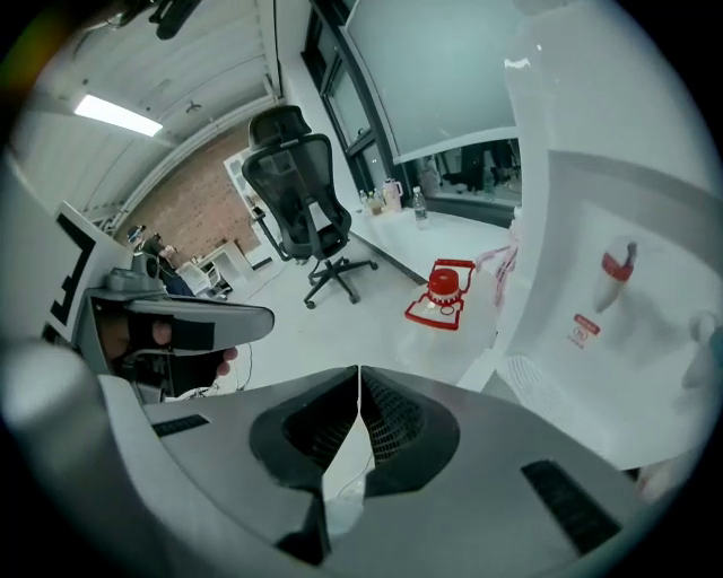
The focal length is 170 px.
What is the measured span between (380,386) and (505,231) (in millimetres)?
852

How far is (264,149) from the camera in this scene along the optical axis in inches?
24.92

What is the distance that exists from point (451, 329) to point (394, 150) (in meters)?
1.361

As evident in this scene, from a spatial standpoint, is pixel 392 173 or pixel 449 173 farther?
pixel 392 173

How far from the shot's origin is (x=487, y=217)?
2.238 ft

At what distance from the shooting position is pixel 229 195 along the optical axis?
226.4cm

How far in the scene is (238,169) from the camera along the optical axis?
2067 millimetres

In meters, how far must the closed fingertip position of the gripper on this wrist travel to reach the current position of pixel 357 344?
0.849

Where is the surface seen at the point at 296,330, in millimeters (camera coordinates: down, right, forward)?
(334, -465, 1183)

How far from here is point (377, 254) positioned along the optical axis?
1.685 m

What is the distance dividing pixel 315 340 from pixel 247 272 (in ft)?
8.324

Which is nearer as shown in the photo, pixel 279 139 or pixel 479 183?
pixel 279 139

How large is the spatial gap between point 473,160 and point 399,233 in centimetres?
60.2

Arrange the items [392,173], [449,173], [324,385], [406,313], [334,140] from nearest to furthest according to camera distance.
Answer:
[324,385], [406,313], [449,173], [392,173], [334,140]

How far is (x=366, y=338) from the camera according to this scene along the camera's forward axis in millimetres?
923

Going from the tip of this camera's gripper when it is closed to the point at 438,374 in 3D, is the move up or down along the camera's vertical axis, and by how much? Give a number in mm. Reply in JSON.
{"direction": "down", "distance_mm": 166}

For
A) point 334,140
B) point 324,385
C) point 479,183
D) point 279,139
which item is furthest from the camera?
point 334,140

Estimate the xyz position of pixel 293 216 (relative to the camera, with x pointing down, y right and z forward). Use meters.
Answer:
(-0.404, -0.393, 0.926)

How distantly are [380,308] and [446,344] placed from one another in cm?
74.3

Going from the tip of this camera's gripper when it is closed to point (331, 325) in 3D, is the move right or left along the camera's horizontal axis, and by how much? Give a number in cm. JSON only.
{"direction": "left", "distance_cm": 18.2}

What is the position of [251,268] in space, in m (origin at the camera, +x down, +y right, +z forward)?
(-0.314, -2.054, 2.901)

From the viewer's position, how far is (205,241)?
2423mm

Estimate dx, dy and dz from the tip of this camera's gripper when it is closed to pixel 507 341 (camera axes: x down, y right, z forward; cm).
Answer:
(3.2, 22.9, 9.5)

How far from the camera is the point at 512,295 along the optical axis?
0.564ft

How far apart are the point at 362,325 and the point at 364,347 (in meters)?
0.158

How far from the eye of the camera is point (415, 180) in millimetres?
1221

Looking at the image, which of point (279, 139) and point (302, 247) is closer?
point (279, 139)
